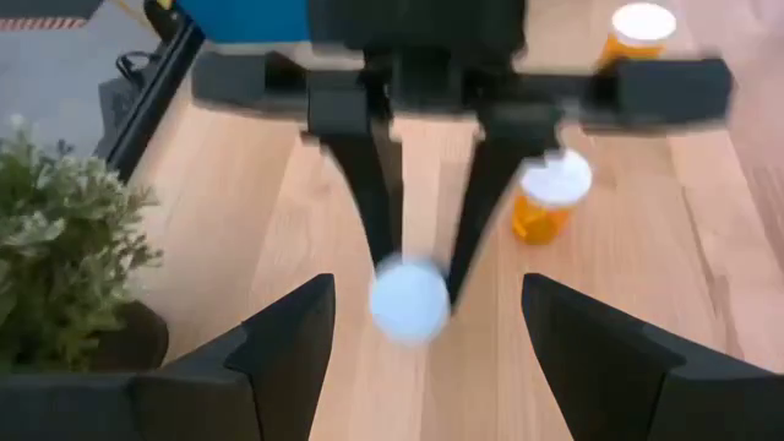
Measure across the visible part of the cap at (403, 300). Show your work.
Physical size ~ 2.6 cm
Endpoints: (370, 300), (447, 300)
Size in the image = 447 - 370 = 77 px
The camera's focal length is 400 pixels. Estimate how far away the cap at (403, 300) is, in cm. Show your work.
Distance from the camera = focal length * physical size / size in the image = 400 * 2.6 / 77 = 13.5 cm
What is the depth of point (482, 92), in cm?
14.1
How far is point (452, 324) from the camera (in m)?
0.276
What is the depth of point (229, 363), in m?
0.061
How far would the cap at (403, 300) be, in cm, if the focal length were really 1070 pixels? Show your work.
Distance from the camera = focal length * physical size / size in the image = 1070 * 2.6 / 77 = 36.1 cm
